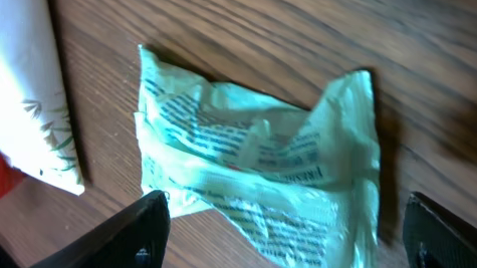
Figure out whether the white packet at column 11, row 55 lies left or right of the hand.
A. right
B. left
B
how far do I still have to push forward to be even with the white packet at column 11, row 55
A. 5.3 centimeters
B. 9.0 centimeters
B
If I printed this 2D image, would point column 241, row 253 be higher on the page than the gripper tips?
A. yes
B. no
B
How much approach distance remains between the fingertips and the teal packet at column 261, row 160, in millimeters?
12 millimeters
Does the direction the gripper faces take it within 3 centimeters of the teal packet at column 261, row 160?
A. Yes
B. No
A
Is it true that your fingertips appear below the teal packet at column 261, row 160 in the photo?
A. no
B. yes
B
